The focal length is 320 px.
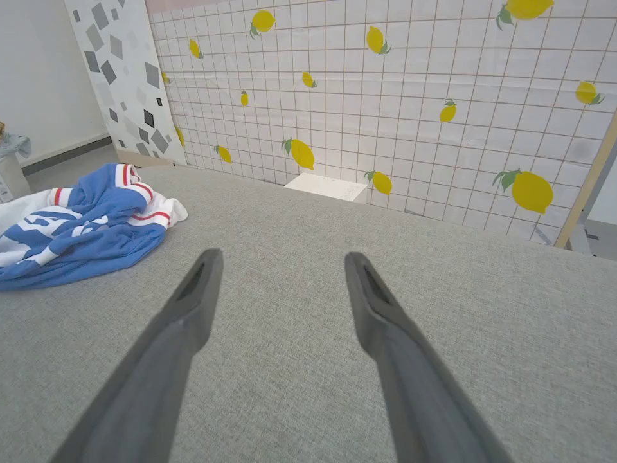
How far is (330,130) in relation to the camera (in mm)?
908

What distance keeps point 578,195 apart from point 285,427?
80.4cm

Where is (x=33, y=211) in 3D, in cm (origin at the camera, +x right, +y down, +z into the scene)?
(-29.6, -2.2, 30.6)

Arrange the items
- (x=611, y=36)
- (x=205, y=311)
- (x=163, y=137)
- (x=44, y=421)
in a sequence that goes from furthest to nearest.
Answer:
(x=163, y=137) > (x=611, y=36) > (x=44, y=421) > (x=205, y=311)

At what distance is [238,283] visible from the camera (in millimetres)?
276

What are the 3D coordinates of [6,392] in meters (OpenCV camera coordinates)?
(-0.213, 0.115, 0.196)

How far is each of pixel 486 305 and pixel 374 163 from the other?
68.8 centimetres

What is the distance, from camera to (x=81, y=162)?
164.5cm

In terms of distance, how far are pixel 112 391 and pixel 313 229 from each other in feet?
0.980

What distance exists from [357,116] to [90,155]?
1668 mm

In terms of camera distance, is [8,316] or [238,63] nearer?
[8,316]

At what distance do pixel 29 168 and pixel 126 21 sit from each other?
1075mm

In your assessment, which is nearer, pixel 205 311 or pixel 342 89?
pixel 205 311

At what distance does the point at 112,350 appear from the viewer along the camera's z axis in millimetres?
221

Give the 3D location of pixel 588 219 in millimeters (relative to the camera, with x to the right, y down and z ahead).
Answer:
(724, -31, 883)

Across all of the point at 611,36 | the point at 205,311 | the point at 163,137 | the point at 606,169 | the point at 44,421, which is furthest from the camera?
the point at 163,137

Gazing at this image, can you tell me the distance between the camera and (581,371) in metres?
0.209

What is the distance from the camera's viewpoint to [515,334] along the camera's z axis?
233mm

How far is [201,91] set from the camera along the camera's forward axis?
3.458 feet

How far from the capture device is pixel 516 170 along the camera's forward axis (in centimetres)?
74.3

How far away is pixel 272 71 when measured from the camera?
89.4cm

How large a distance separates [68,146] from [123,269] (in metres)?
1.919

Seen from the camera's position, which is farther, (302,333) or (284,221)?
(284,221)
